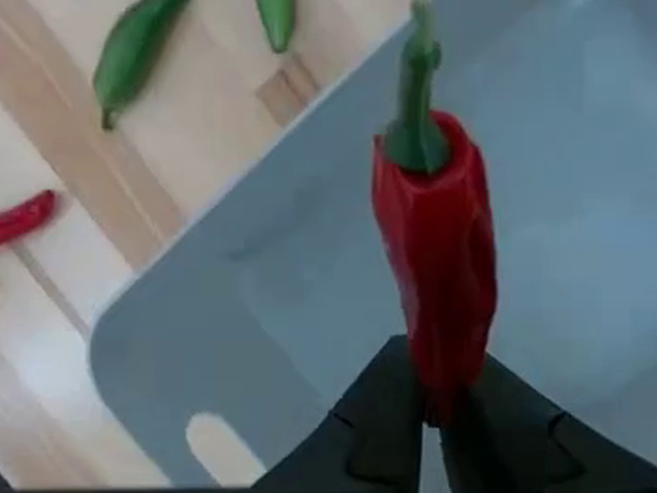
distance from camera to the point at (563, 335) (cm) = 20.5
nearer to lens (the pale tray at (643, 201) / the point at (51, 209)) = pale tray at (643, 201)
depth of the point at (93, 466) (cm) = 29.1
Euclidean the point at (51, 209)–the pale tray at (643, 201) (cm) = 22.7
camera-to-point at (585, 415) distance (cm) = 20.8
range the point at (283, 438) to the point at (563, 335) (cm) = 10.4
